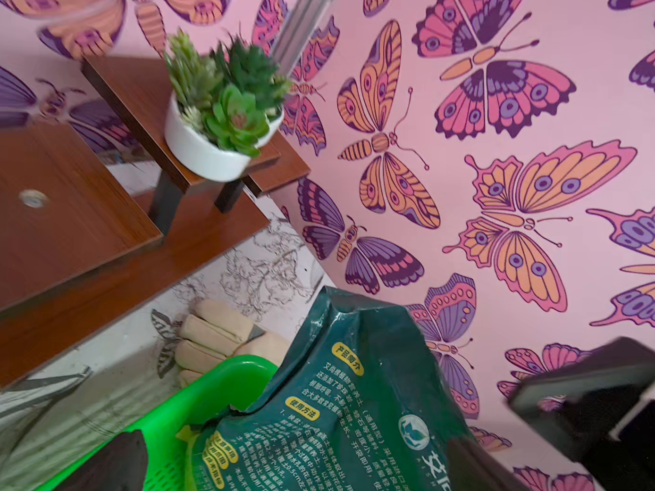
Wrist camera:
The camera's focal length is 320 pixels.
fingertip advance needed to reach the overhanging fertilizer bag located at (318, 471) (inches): 3.3
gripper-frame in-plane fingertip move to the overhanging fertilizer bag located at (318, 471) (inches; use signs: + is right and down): 0.6, 5.4
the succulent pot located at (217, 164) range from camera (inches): 10.4
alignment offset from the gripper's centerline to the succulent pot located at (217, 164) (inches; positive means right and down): -2.6, -1.7
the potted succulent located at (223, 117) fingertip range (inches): 8.8
